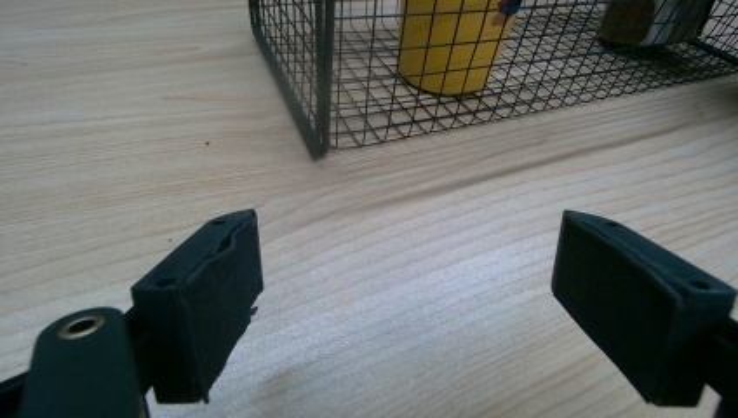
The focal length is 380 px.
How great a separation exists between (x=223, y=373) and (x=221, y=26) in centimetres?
25.1

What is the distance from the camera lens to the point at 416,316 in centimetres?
13.2

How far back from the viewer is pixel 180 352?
6.2 centimetres

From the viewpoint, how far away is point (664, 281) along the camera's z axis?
0.061 metres

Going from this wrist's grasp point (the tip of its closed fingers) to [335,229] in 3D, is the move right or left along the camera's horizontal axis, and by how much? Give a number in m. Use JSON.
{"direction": "left", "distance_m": 0.024}

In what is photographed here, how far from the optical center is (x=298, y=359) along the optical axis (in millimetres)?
118

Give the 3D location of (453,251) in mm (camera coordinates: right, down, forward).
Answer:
(34, 17, 153)

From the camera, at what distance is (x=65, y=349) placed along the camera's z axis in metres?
0.052

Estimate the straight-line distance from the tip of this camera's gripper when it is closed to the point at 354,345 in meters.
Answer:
0.041

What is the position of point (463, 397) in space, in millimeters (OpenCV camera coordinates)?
(29, 58, 115)

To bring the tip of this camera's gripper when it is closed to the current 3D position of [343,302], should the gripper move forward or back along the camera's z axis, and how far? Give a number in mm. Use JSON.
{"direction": "forward", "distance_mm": 20}

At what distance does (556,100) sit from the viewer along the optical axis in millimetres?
244

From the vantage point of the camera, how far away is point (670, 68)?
11.61 inches

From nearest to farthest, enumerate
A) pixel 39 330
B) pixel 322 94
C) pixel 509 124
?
1. pixel 39 330
2. pixel 322 94
3. pixel 509 124

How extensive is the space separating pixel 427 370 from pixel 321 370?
0.033 m

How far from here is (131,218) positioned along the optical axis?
0.490 ft

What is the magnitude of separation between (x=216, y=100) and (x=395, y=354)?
16.7 cm

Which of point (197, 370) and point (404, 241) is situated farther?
point (404, 241)

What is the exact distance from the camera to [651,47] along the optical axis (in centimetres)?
31.7

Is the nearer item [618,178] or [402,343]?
[402,343]

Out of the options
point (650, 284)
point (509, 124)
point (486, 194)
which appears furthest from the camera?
point (509, 124)

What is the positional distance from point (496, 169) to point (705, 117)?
0.171 metres

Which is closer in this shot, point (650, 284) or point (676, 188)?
point (650, 284)

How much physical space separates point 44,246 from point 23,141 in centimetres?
7.1

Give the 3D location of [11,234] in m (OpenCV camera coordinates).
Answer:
(-0.133, 0.009, 0.139)

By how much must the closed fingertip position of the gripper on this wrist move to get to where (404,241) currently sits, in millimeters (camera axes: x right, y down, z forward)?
(5, 5, 41)

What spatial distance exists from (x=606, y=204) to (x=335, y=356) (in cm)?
14.7
